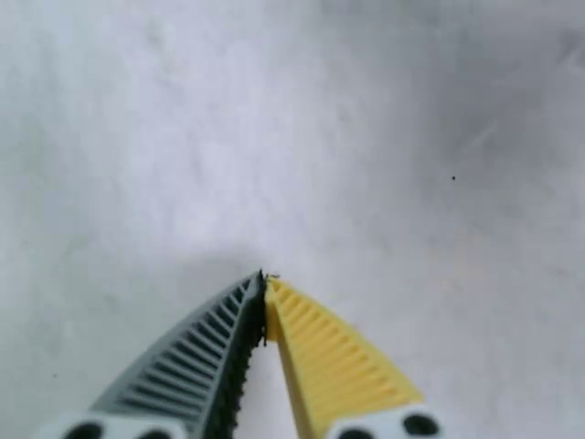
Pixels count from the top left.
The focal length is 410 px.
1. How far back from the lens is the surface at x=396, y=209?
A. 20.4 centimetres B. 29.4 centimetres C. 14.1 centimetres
C
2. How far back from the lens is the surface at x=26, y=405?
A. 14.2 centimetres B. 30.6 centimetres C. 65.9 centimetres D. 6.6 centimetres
A
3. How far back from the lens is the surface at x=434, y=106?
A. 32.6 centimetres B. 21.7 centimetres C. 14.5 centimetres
C
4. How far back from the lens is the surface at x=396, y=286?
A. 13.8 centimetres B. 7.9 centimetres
A
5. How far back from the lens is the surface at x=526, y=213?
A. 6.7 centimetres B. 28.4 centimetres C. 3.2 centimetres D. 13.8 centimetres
D
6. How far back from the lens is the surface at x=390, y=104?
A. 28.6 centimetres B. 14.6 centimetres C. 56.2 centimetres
B
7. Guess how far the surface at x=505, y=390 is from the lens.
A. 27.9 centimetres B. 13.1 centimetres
B
